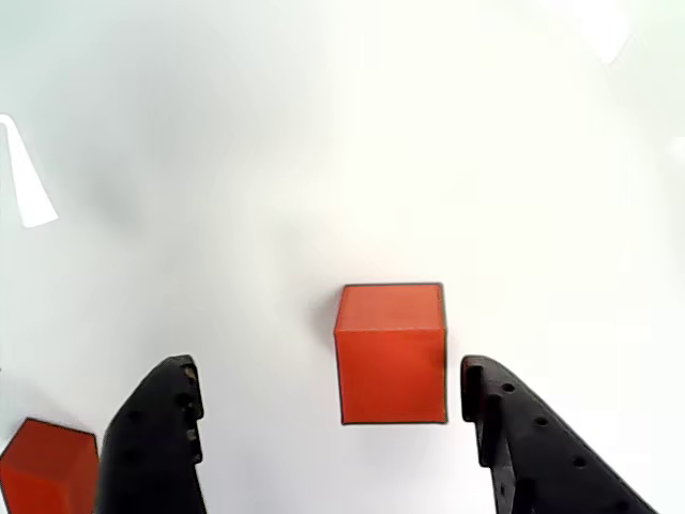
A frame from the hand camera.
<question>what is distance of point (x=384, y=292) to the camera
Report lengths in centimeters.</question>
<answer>12.6 centimeters.</answer>
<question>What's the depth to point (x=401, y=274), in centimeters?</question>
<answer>13.3 centimeters.</answer>
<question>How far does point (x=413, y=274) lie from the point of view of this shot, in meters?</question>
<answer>0.133 meters.</answer>
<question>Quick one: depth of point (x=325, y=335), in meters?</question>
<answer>0.140 meters.</answer>
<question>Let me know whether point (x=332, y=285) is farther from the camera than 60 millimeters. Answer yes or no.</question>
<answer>Yes.</answer>
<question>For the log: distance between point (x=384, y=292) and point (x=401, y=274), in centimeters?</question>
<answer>0.8 centimeters.</answer>
